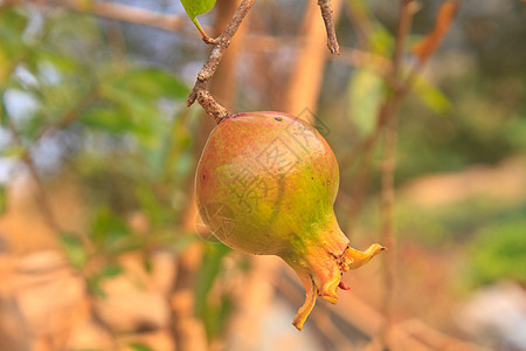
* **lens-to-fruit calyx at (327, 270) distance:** 325 millimeters.
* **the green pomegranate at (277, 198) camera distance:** 304 millimeters.
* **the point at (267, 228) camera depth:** 305 millimeters.
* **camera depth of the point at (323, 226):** 328 millimeters.
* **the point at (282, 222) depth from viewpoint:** 309 millimeters.
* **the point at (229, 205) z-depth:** 304 millimeters.
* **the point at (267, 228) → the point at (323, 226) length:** 34 millimeters.
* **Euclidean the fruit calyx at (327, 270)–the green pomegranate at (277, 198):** 46 millimeters.
